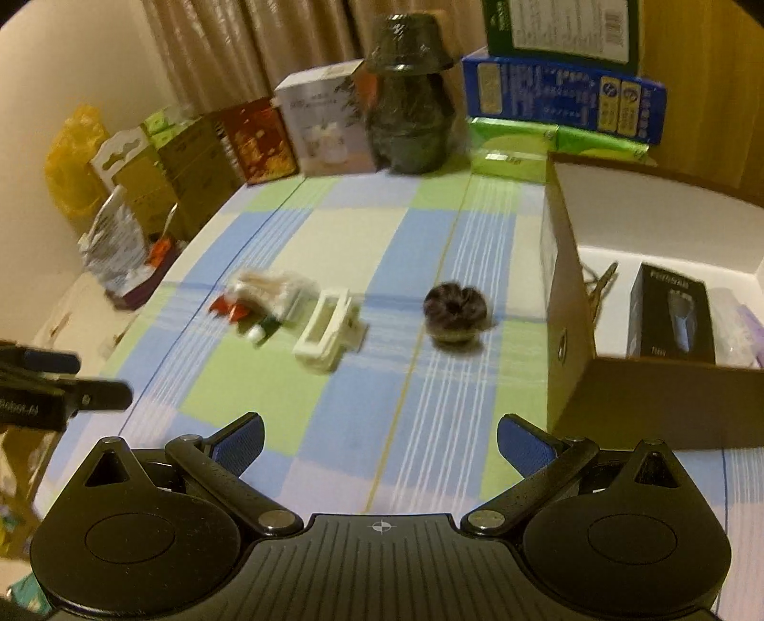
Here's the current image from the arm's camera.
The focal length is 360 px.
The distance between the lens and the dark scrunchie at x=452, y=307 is 30.9 cm.
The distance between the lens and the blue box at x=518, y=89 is 36.2 cm.
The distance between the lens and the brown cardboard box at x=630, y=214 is 30.2 cm.
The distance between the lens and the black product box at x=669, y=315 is 22.8 cm.
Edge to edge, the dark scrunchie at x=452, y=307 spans 5.6 cm.
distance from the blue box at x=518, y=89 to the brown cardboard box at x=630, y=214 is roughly 21.7 cm
